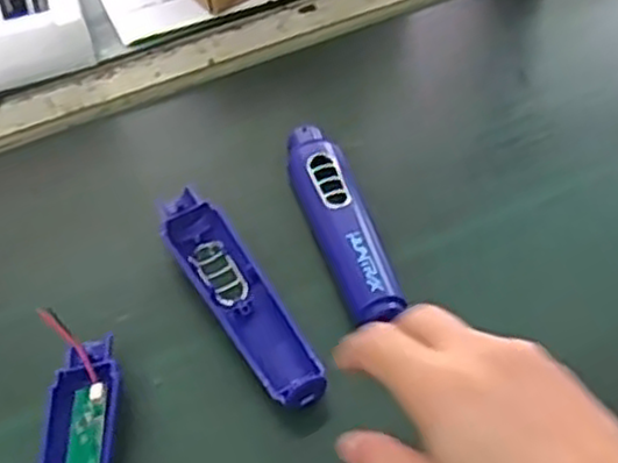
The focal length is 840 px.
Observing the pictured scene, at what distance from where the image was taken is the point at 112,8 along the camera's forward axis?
0.702 meters

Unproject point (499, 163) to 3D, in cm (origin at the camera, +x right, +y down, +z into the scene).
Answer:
(13.2, -4.7, 57.6)

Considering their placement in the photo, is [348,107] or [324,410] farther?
[348,107]

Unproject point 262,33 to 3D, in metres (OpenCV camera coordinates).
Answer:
(-0.037, -0.157, 0.670)

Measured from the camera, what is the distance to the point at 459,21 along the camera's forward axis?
67.6cm

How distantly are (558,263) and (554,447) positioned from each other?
26.9 centimetres

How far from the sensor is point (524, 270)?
55.1 centimetres

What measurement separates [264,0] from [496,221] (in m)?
0.277

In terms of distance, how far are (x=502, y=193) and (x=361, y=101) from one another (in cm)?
13.3

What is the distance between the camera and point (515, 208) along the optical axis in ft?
1.834

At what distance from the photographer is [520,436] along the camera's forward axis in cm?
30.1

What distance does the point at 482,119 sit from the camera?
602mm

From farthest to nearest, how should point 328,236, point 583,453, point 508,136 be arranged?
point 508,136, point 328,236, point 583,453

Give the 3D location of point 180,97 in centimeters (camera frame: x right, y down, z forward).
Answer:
(-9.4, -9.9, 62.5)

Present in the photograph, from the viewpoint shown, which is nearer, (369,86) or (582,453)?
(582,453)

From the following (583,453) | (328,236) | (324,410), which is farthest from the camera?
(328,236)

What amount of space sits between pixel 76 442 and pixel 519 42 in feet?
1.446

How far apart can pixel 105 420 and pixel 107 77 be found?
0.298m

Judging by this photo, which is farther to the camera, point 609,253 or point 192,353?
point 609,253

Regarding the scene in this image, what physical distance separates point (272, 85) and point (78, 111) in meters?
0.144

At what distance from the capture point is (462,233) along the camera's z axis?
0.559 meters

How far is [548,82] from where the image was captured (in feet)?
1.999

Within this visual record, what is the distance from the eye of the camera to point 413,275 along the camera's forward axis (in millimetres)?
552
